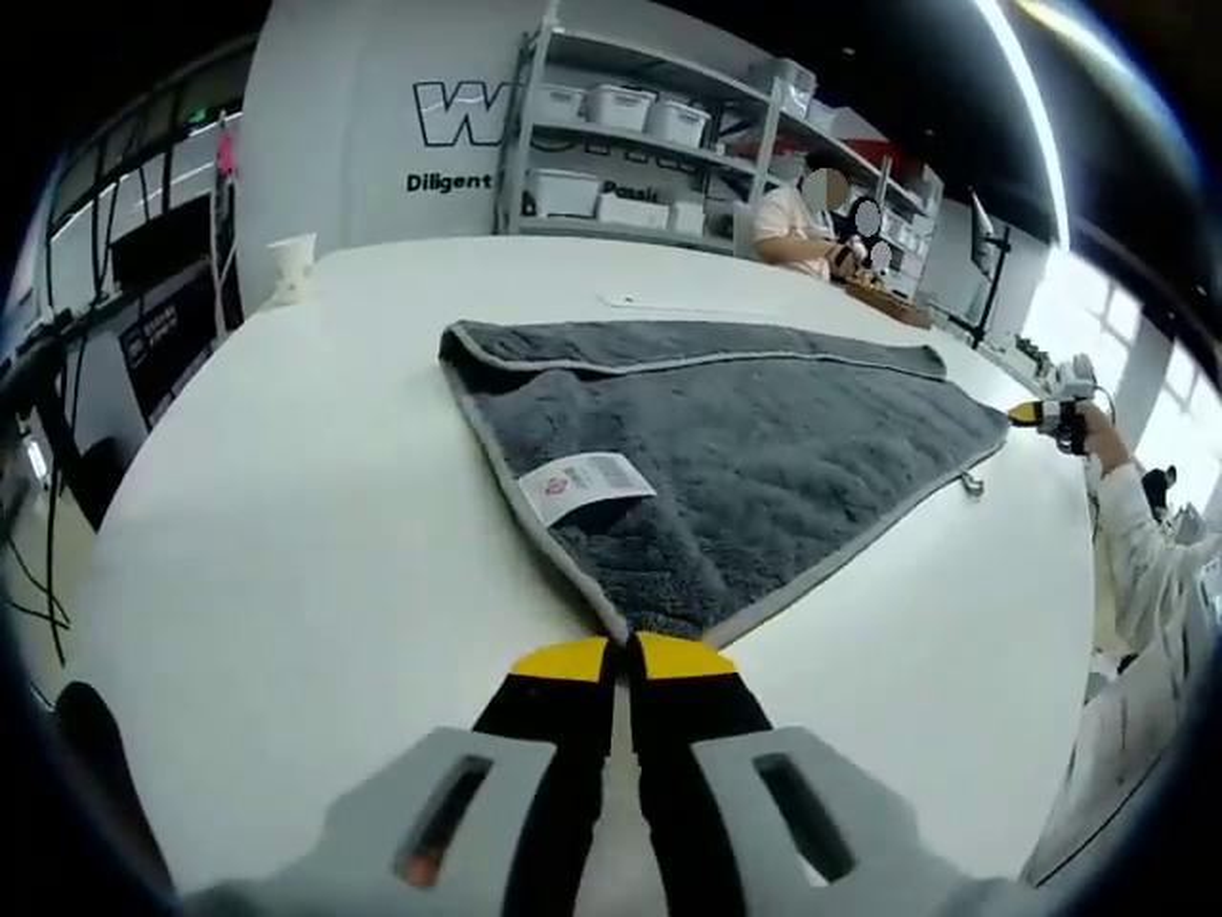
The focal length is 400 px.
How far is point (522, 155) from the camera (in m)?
1.503
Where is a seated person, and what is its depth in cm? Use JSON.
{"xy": [799, 214], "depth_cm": 126.1}
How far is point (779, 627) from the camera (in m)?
0.140
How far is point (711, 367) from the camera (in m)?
0.306
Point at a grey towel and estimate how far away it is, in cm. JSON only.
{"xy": [736, 459], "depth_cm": 21.0}
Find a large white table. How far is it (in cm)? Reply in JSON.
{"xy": [287, 497], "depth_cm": 14.8}
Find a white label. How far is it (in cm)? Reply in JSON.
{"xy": [587, 484], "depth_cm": 15.6}
